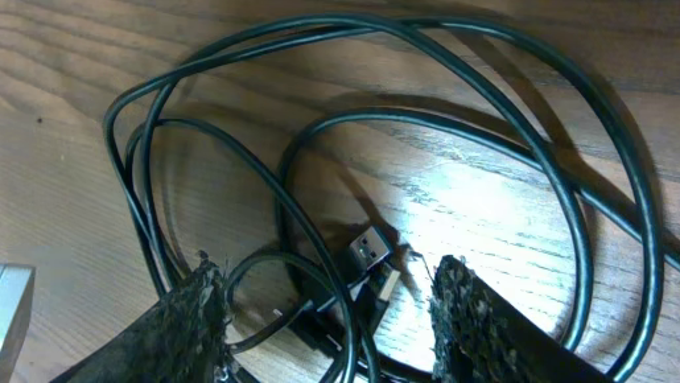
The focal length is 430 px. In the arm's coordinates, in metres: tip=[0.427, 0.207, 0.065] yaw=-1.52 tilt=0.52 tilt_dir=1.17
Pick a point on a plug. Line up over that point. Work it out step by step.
Plug: at (363, 254)
Spot straight below the gripper: (413, 202)
Gap right in the image ≈ -0.017 m
Gap up in the image ≈ -0.022 m
Image right, in the arm's axes = (cos(yaw), sin(yaw)) = (cos(-1.52), sin(-1.52)) = (0.051, -0.999)
Image up, in the arm's axes = (-sin(yaw), cos(yaw)) = (0.999, 0.051)
Move = gap right * image right + gap up * image up = -0.017 * (0.051, -0.999) + (-0.022) * (0.999, 0.051) = (-0.023, 0.016) m
Goal = tip + move = (0.427, 0.207) + (-0.023, 0.016) = (0.404, 0.223) m
Distance to move = sqrt((-0.023)^2 + 0.016^2) = 0.028 m
Lined up already (within 0.02 m)? 0.028 >= 0.02, so no
